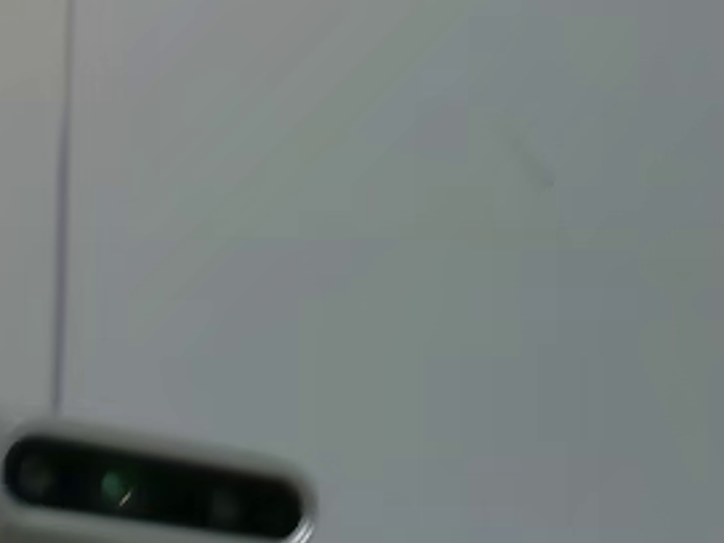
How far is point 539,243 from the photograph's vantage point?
2.607 ft

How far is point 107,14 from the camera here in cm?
74.2

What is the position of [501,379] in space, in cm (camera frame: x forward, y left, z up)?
(78.2, -6.8, -5.3)

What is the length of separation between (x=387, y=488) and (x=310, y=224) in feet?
0.426

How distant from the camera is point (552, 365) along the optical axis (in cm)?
79.0

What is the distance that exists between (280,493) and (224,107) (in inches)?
17.24

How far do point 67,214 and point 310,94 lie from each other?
4.97 inches

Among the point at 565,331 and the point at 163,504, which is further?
the point at 565,331

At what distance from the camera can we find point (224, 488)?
32.8cm

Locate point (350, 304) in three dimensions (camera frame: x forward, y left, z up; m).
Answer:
(0.763, 0.006, -0.016)

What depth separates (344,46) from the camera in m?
0.774

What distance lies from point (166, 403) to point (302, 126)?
0.474ft

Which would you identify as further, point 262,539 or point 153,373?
point 153,373

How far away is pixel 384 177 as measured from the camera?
774 millimetres

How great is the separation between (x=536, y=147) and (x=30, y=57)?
0.801 ft

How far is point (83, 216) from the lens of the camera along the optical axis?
0.731 m

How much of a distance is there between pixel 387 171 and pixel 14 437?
1.593 feet

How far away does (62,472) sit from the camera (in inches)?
12.08

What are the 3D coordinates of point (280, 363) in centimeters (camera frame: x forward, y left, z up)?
(75.0, 3.8, -4.3)

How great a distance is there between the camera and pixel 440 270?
30.62 inches
